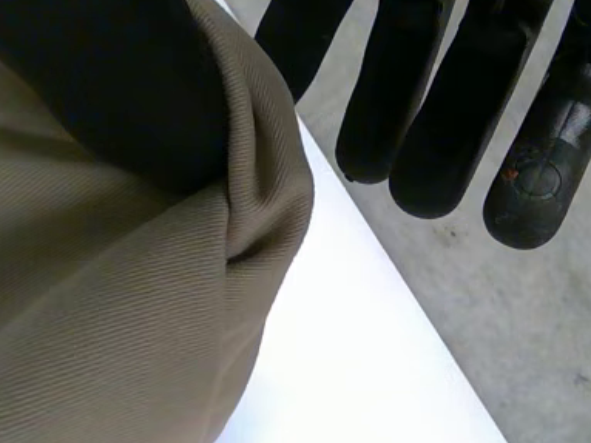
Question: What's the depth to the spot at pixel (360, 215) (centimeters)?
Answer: Depth: 71.3 centimeters.

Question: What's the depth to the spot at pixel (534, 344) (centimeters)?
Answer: Depth: 62.8 centimeters.

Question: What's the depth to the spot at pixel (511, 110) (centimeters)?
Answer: Depth: 62.7 centimeters.

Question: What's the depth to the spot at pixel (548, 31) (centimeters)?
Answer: Depth: 60.1 centimeters.

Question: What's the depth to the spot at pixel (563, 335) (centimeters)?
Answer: Depth: 61.3 centimeters.

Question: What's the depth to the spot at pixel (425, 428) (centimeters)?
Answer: Depth: 52.6 centimeters.

